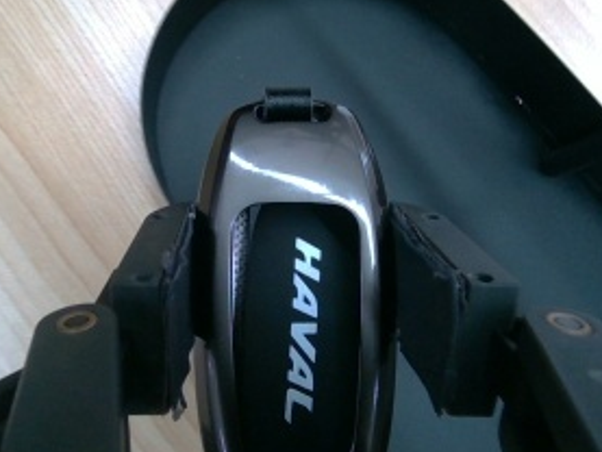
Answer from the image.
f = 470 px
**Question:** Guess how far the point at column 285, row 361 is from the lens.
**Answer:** 8.6 centimeters

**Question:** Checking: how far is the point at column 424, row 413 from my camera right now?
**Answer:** 19.5 centimeters

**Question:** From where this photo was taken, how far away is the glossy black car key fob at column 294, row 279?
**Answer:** 8.5 centimeters

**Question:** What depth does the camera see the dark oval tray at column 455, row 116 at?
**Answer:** 21.5 centimeters

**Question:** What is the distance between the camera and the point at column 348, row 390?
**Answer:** 8.6 centimeters

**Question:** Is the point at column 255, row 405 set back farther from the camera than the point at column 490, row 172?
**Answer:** no

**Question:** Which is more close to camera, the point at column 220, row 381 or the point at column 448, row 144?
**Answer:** the point at column 220, row 381

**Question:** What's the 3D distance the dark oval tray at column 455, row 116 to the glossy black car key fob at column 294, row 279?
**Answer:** 15.8 centimeters

